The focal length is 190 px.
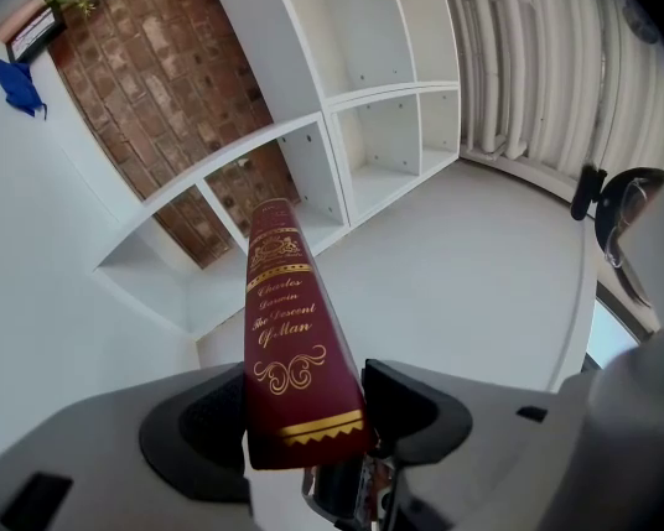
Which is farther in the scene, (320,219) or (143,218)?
(320,219)

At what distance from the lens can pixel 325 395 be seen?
0.065m

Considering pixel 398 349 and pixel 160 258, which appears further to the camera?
pixel 398 349

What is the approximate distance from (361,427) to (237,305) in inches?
15.65

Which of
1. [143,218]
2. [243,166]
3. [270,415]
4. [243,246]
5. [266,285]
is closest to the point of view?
[270,415]

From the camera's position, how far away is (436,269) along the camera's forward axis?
2.266 ft

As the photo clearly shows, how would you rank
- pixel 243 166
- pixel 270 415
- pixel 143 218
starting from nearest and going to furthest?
pixel 270 415, pixel 143 218, pixel 243 166

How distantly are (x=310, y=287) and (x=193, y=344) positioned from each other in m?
0.426

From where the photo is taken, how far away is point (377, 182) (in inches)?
22.53

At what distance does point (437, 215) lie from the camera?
88.4cm

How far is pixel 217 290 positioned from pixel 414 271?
67.6 centimetres

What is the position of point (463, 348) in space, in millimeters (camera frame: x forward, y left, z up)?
(490, -409, -247)

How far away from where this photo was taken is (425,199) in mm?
989

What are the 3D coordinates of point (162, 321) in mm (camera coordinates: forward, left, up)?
(281, 339, -111)

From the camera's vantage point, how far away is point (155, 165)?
33.8 centimetres

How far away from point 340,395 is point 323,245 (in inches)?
15.83

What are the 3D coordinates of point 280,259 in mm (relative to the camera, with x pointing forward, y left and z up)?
(110, 31, 4)

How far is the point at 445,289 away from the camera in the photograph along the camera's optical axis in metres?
0.631

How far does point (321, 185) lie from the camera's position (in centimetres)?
43.0

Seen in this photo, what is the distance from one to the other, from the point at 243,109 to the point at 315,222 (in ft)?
1.290

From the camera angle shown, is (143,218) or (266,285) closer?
(266,285)

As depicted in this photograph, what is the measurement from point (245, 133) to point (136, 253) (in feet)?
1.432

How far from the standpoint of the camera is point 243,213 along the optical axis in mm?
574
